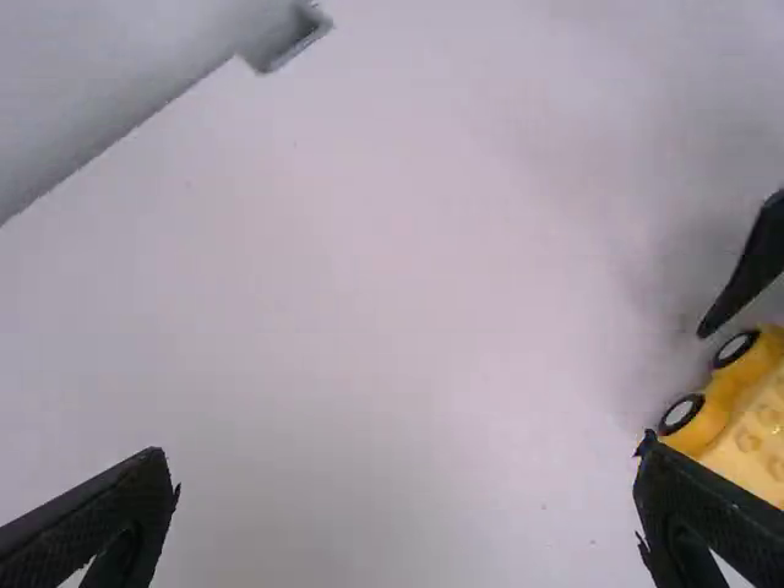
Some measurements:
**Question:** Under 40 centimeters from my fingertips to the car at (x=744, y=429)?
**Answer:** Yes.

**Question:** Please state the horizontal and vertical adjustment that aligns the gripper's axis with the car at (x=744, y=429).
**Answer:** 15.3 centimeters right / 7.4 centimeters down.

